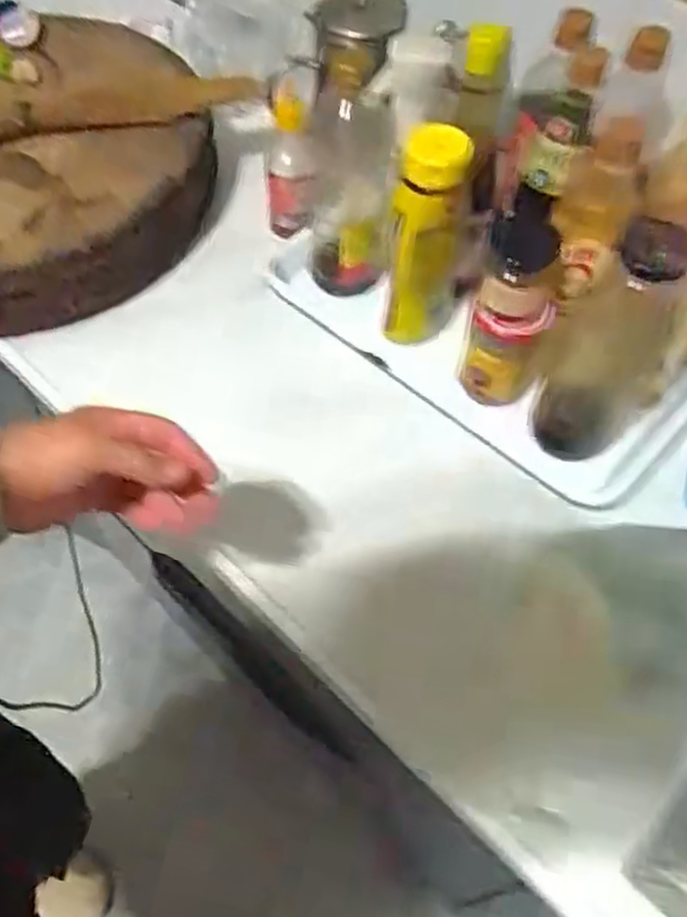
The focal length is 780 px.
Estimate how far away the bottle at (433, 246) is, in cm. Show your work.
Opposite edges: (437, 122), (419, 343)
Physical size ≈ 20.6 cm
Apparent size = √((437 - 419)² + (343 - 122)²) = 222 px
Depth = focal length · physical size / apparent size = 780 · 20.6 / 222 = 72.4 cm
